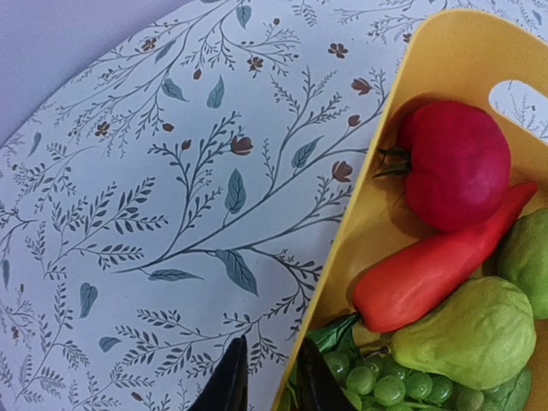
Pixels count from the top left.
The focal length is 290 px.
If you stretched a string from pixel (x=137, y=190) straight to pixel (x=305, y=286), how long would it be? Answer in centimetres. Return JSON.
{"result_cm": 14.2}

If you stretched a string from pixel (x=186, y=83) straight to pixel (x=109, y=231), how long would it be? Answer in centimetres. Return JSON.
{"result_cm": 13.5}

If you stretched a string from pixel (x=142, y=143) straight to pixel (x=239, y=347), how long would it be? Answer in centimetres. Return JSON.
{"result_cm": 18.6}

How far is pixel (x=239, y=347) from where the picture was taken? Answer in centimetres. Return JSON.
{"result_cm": 8.1}

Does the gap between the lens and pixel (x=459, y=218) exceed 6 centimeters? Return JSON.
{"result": true}

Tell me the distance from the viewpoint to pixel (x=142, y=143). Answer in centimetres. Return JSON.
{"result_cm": 21.4}

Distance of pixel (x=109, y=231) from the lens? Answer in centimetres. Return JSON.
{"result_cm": 20.3}

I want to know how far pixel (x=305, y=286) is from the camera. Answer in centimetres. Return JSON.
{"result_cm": 18.7}

